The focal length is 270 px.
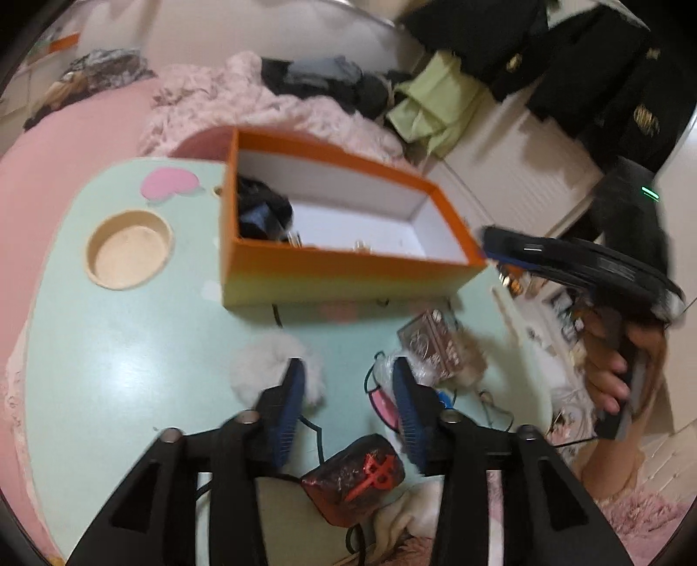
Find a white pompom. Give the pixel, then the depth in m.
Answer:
(266, 361), 0.138 m

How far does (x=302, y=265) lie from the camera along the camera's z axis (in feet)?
0.50

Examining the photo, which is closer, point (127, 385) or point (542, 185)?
point (127, 385)

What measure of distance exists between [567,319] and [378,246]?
2.788 feet

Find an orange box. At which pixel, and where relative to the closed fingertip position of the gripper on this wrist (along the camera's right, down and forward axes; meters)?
(339,270), offset (-0.006, -0.052, 0.040)

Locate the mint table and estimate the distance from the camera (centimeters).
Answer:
[131,348], 12.4 centimeters

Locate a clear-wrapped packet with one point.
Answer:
(428, 345)

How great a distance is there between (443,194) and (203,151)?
0.29 meters

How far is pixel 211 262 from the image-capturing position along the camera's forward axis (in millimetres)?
181

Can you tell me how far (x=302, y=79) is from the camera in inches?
29.61

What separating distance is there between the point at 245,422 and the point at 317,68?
1196mm

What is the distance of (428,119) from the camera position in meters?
0.90

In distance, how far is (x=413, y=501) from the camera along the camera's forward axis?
135 mm

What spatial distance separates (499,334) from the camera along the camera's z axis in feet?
1.04

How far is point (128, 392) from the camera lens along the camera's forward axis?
0.11 metres

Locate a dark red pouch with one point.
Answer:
(357,475)

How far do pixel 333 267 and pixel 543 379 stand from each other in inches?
15.31

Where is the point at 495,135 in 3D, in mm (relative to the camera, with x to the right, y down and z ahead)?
(567, -624, 782)

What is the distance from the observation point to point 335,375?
0.600 feet

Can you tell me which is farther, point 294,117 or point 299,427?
point 294,117

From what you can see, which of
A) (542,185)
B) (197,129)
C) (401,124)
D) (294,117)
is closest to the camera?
(197,129)

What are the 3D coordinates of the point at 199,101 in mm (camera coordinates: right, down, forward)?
(-460, -605, 569)
